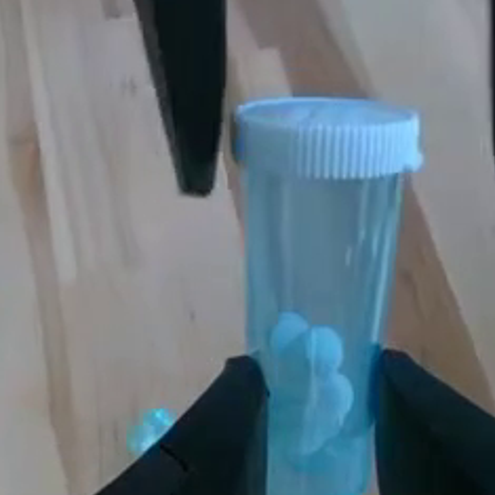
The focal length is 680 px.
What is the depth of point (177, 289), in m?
0.315
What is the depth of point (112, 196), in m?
0.334
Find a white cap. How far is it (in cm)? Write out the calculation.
Position in the image: (308, 137)
Opposite edges: (234, 137), (418, 137)
Size in the image = 418 - 234 = 184 px
Real size ~ 2.5 cm
Distance = focal length * real size / size in the image = 680 * 2.5 / 184 = 9.2 cm
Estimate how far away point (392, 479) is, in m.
0.089
